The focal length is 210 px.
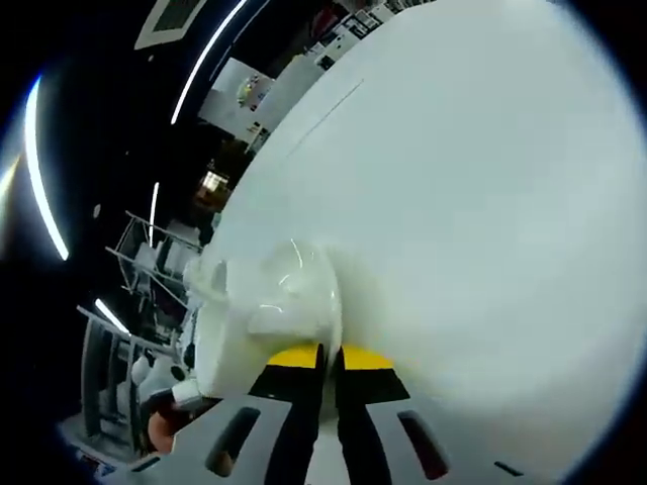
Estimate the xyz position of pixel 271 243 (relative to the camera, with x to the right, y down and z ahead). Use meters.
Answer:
(-0.083, -0.002, 0.306)

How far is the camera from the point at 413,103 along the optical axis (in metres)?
0.17

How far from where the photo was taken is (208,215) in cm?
499.7

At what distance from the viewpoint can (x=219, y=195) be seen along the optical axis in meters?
5.00

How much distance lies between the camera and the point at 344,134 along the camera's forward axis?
0.26 meters

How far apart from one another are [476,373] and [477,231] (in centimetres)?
7.0

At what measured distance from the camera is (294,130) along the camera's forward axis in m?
0.53

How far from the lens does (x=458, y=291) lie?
8.9 centimetres

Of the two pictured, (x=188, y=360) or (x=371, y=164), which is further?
(x=188, y=360)

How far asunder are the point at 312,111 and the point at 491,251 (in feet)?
1.74

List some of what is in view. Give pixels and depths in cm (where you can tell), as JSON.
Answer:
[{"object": "small white stub", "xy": [207, 275]}, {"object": "tabletop", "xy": [485, 201], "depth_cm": 9.1}, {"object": "glossy saucer", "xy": [326, 294]}]

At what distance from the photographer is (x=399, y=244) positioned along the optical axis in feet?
0.43

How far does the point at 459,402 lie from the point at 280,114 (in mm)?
1215

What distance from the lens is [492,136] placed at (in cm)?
9.4

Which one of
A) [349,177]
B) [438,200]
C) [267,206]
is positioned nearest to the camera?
[438,200]

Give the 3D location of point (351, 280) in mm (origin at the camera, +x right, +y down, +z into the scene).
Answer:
(16, 26, 150)

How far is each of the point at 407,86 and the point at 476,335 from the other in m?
0.26
